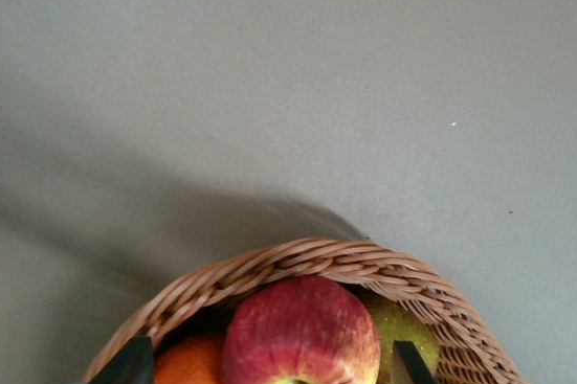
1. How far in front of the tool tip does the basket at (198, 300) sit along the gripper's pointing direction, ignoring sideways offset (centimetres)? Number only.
2.1
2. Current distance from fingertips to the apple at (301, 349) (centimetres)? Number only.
1.4
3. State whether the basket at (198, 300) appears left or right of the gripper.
left
